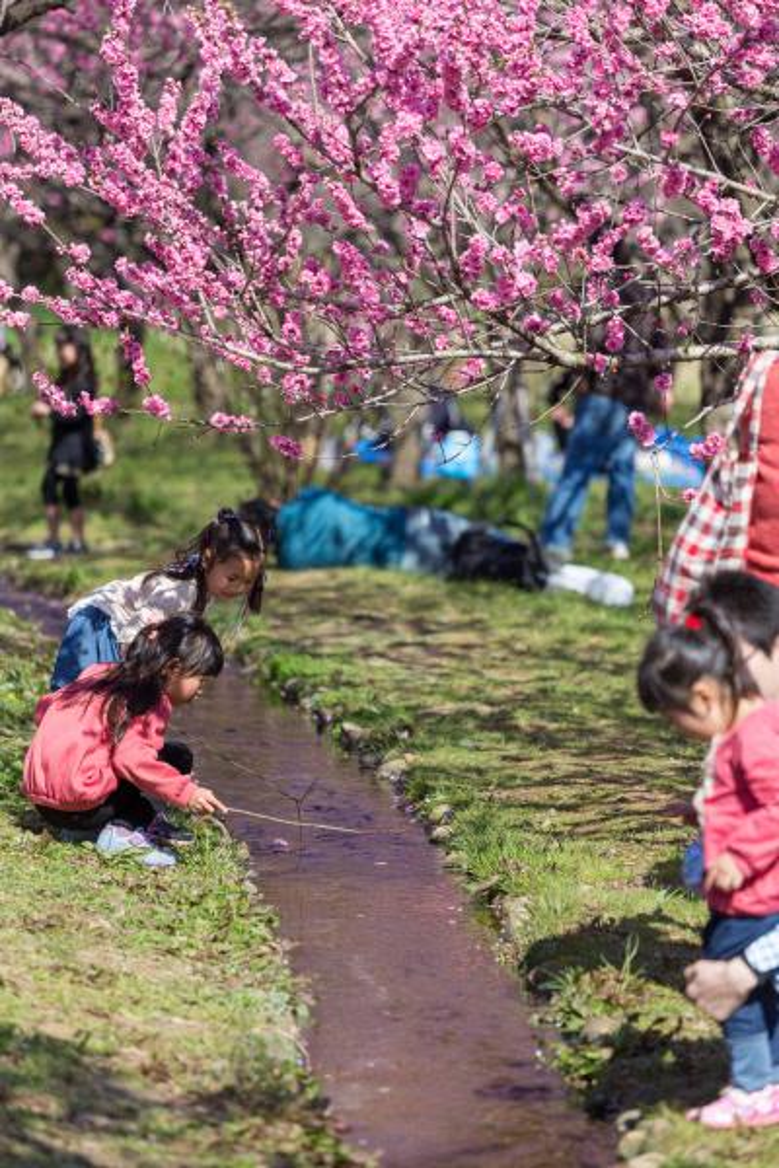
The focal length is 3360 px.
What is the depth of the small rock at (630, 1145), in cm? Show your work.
Edges: (632, 1130), (632, 1159)
Physical span ≈ 7.2 cm
Apparent span = 1159 − 1130 = 29 px
Depth = focal length × physical span ÷ apparent span = 3360 × 7.2 ÷ 29 = 834.2 cm
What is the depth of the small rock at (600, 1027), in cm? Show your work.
Edges: (582, 1028), (621, 1028)
Physical span ≈ 11.1 cm
Apparent span = 621 − 582 = 39 px
Depth = focal length × physical span ÷ apparent span = 3360 × 11.1 ÷ 39 = 956.3 cm
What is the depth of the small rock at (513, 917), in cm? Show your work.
Edges: (516, 896), (516, 939)
Physical span ≈ 14.3 cm
Apparent span = 939 − 896 = 43 px
Depth = focal length × physical span ÷ apparent span = 3360 × 14.3 ÷ 43 = 1117.4 cm
